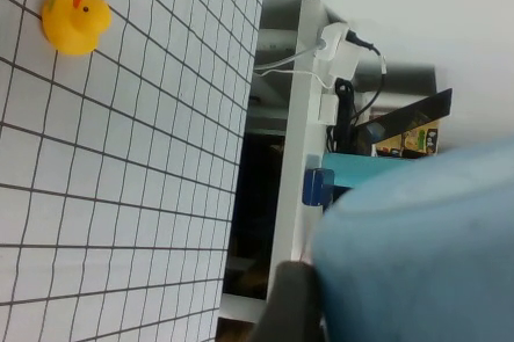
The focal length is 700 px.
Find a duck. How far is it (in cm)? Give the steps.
Location: (77, 17)
Edge pixels: (42, 14), (103, 31)
Apparent size = √((103 − 42)² + (31 − 14)²) = 63 px
True size ≈ 4.1 cm
Depth = focal length × true size / apparent size = 700 × 4.1 / 63 = 45.6 cm
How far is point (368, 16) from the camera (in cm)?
121.9
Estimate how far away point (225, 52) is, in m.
0.871
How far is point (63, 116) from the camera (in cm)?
51.0
